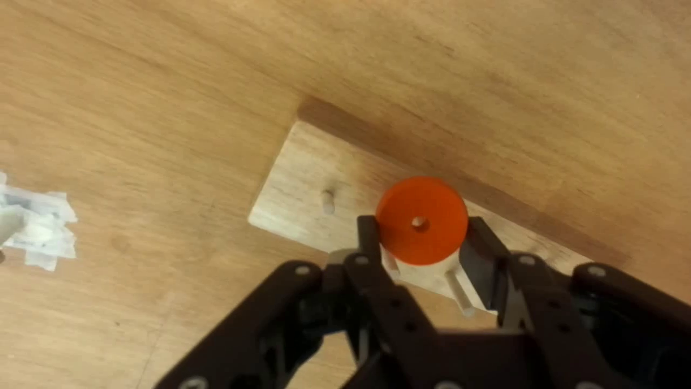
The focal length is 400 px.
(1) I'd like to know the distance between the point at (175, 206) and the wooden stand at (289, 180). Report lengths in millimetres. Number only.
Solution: 54
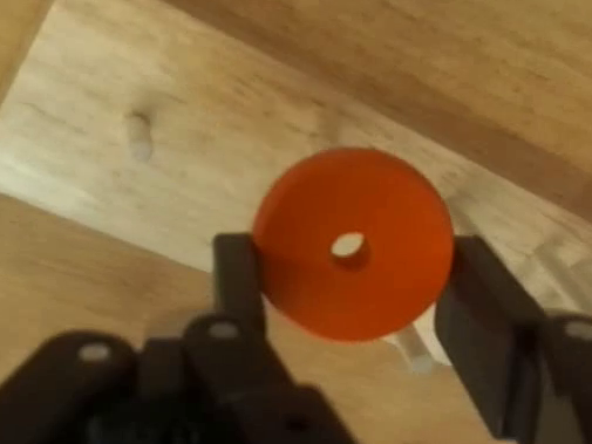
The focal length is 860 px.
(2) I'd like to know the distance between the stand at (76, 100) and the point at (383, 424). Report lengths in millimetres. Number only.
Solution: 146
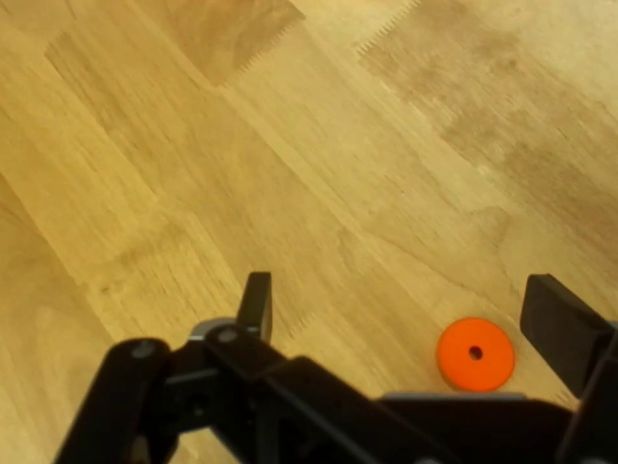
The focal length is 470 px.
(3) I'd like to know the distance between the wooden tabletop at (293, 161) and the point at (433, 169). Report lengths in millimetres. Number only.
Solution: 86
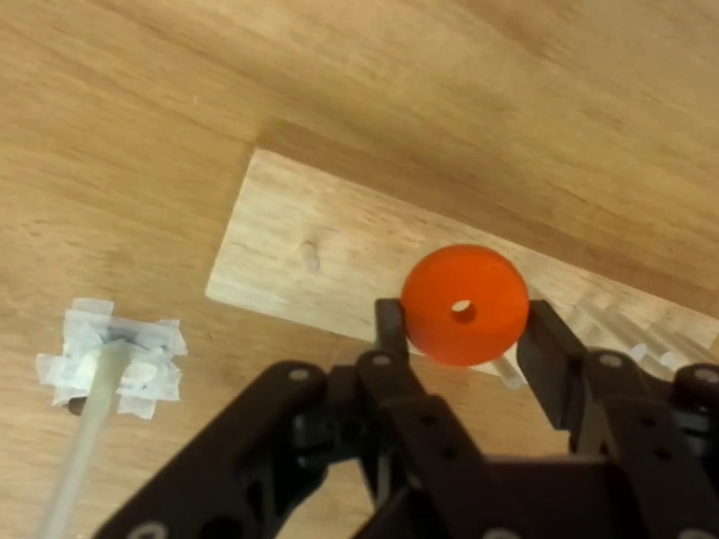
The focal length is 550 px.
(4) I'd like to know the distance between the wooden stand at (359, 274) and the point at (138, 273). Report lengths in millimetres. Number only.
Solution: 76
